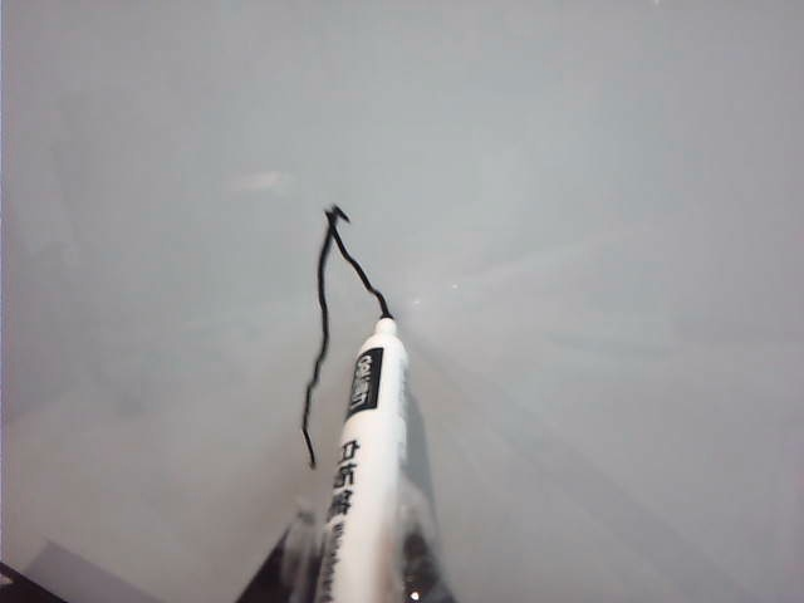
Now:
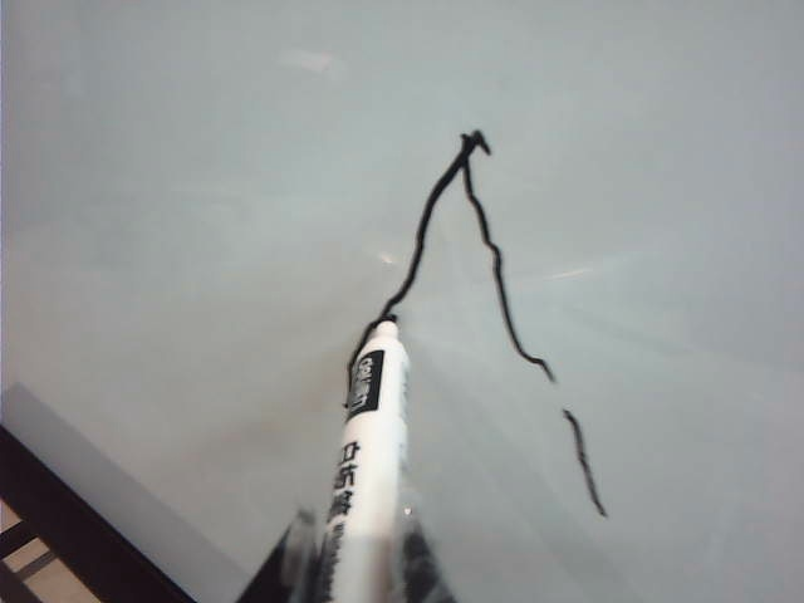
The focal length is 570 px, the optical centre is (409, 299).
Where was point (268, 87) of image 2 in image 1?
[176, 214]
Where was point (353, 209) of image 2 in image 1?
[266, 293]
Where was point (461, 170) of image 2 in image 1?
[334, 239]
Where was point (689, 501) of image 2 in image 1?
[592, 462]
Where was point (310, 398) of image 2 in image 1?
[283, 470]
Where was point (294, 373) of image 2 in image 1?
[264, 451]
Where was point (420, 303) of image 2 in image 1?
[339, 356]
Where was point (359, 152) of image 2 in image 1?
[257, 246]
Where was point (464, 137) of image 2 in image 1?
[327, 214]
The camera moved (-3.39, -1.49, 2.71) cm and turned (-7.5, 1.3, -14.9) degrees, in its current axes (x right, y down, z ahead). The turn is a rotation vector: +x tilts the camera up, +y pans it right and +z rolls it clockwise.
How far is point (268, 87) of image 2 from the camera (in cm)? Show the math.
Same point in image 1: (176, 214)
Lens distortion: small
Corrected for the turn = (176, 214) rotated by (7.5, -1.3, 14.9) degrees = (193, 73)
Disparity in x = 193 - 268 = -75 px
Pixels from centre = 193 - 409 = -216 px
Depth = (focal length · move right - pixels from centre · move ahead) / disparity = (570 · (-3.39) - (-216) · 2.71) / (-75) = (-1932.3 - (-585.36)) / (-75) = -1346.94 / (-75) = 18.0 cm
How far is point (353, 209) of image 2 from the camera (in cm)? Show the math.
Same point in image 1: (266, 293)
Lens distortion: small
Corrected for the turn = (266, 293) rotated by (7.5, -1.3, 14.9) degrees = (266, 179)
Disparity in x = 266 - 353 = -87 px
Pixels from centre = 266 - 409 = -143 px
Depth = (focal length · move right - pixels from centre · move ahead) / disparity = (570 · (-3.39) - (-143) · 2.71) / (-87) = (-1932.3 - (-387.53)) / (-87) = -1544.77 / (-87) = 17.8 cm
